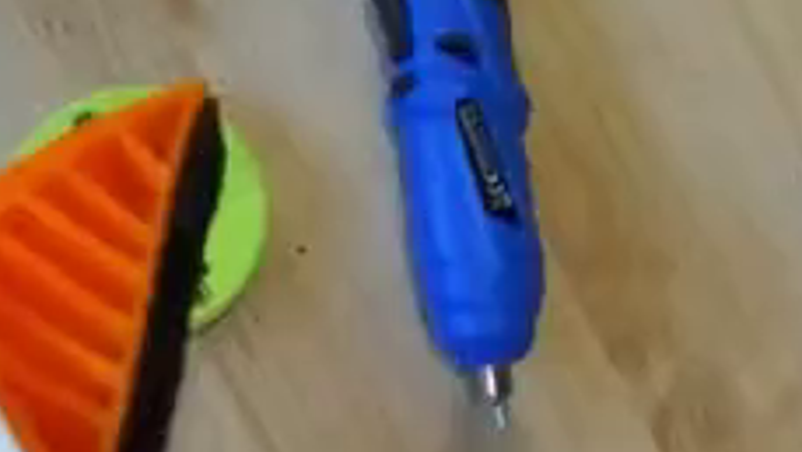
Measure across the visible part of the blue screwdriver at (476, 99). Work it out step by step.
Actual size: about 5.4 cm
Endpoints: (386, 114), (528, 91)
Apparent size = sqrt((528 - 386)^2 + (114 - 91)^2) = 144 px
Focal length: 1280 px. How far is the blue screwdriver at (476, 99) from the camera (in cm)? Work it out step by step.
Depth = focal length * actual size / apparent size = 1280 * 5.4 / 144 = 48.0 cm
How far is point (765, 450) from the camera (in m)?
0.525
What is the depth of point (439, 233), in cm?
45.5
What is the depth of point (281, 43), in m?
0.492
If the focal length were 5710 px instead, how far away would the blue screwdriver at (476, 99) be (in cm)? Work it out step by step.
Depth = focal length * actual size / apparent size = 5710 * 5.4 / 144 = 214.1 cm
